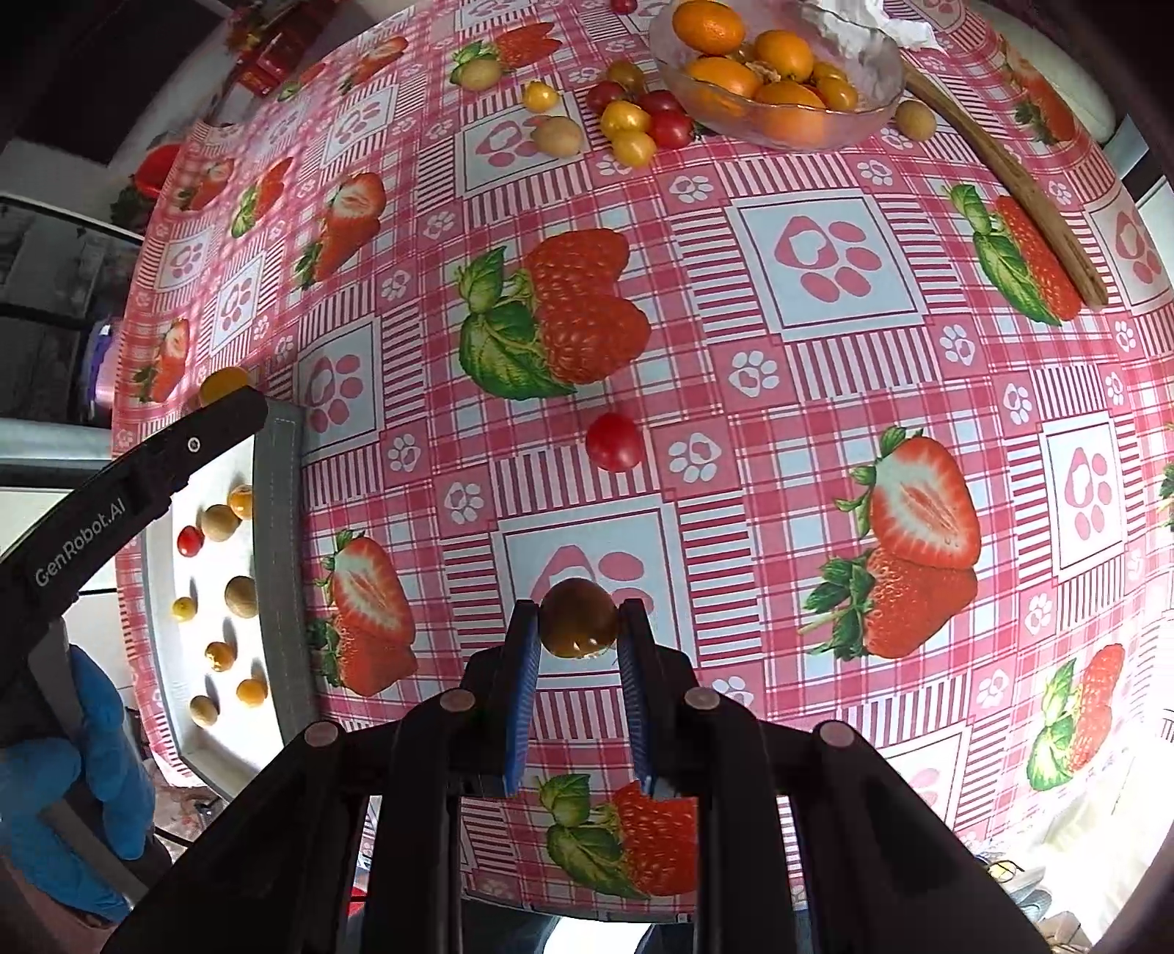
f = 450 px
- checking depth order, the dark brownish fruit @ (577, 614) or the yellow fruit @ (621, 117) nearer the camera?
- the dark brownish fruit
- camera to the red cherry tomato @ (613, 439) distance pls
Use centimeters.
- about 16 cm
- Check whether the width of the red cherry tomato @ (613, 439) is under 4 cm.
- yep
